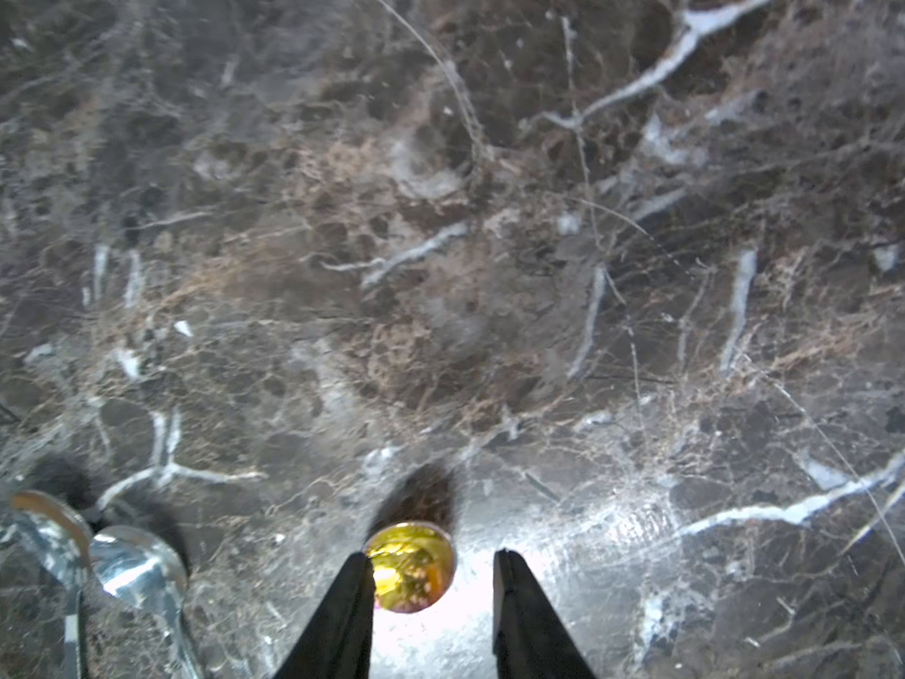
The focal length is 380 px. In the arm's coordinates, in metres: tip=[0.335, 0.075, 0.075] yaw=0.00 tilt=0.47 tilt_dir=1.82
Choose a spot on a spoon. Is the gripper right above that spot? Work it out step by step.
Spoon: at (138, 567)
Going straight down, the gripper lands at: (449, 478)
Gap right in the image ≈ -0.138 m
Gap up in the image ≈ -0.042 m
Image right, in the arm's axes = (cos(yaw), sin(yaw)) = (cos(0.00), sin(0.00)) = (1.000, 0.000)
Image up, in the arm's axes = (-sin(yaw), cos(yaw)) = (0.000, 1.000)
Move = gap right × image right + gap up × image up = -0.138 × (1.000, 0.000) + (-0.042) × (0.000, 1.000) = (-0.138, -0.042) m
New position = tip + move = (0.335, 0.075) + (-0.138, -0.042) = (0.197, 0.033) m
Distance to move = √((-0.138)² + (-0.042)²) = 0.144 m
Lined up (within 0.02 m)? 0.144 ≥ 0.02, so no
